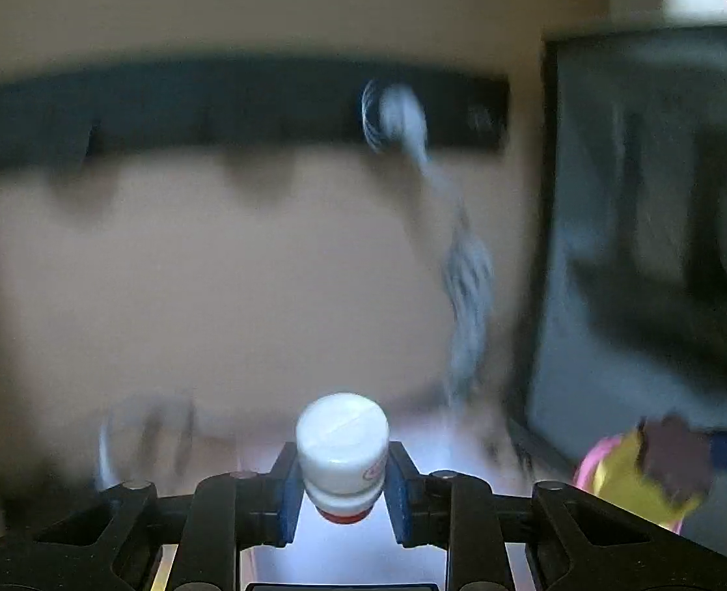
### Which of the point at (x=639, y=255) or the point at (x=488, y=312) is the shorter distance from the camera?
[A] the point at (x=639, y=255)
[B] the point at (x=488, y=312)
A

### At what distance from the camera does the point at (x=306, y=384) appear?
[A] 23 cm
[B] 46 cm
B

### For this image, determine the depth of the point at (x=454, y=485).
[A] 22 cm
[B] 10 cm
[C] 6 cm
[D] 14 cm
B

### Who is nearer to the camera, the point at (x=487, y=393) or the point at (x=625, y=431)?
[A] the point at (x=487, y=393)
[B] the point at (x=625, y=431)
B

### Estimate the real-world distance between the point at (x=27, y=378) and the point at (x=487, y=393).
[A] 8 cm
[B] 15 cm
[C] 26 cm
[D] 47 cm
D

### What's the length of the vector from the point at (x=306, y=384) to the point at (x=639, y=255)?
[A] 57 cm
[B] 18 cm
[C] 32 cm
C

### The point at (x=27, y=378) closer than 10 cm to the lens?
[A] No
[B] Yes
A

